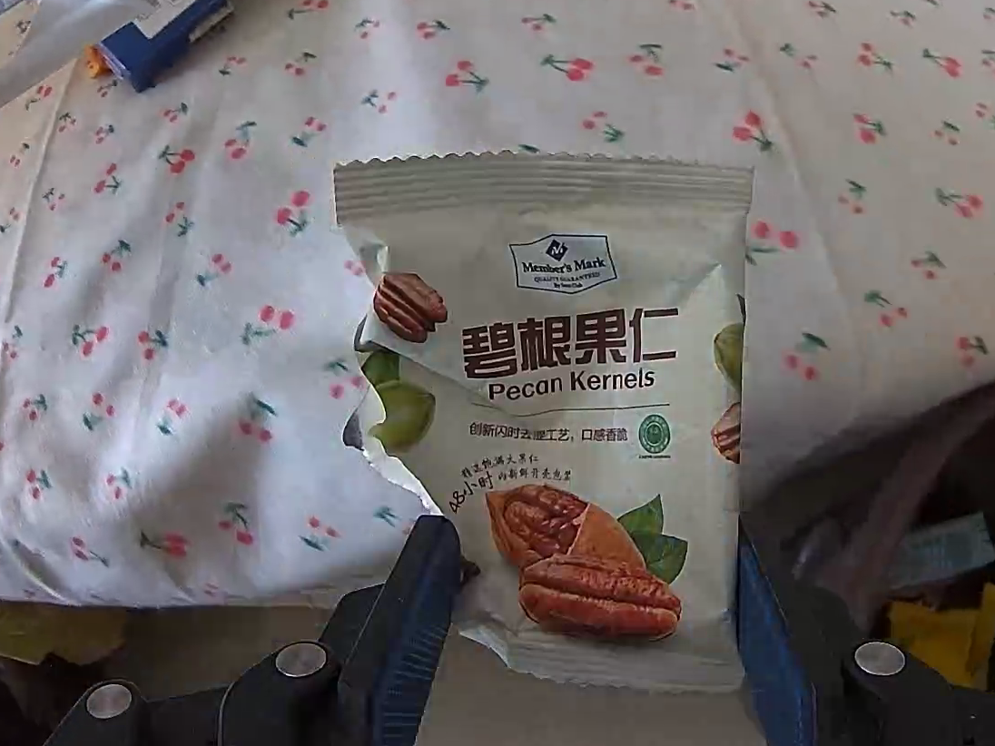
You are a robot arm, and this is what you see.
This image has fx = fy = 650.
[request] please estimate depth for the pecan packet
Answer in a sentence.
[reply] It's 10.5 cm away.
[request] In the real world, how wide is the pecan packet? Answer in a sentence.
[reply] I'd estimate 6.5 cm.
